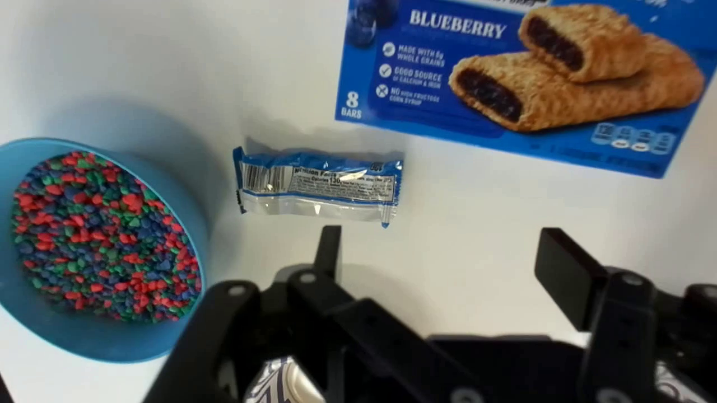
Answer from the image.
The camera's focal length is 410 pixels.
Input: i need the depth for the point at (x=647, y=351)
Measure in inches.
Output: Roughly 3.3 in.
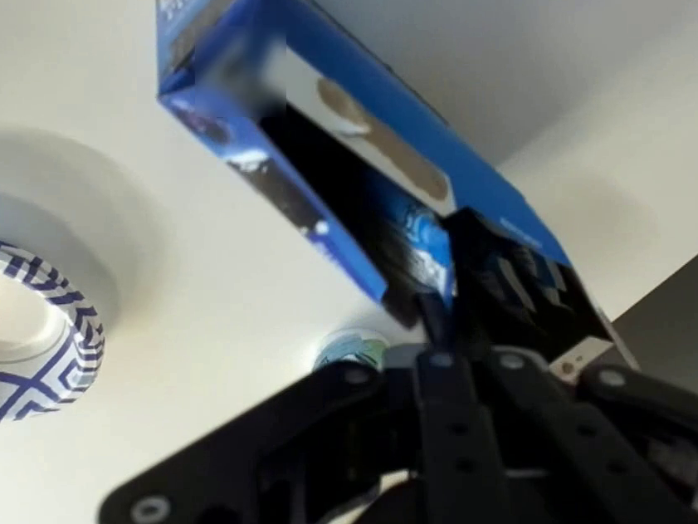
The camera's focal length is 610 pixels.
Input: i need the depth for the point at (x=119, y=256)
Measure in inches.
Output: Roughly 13.9 in.
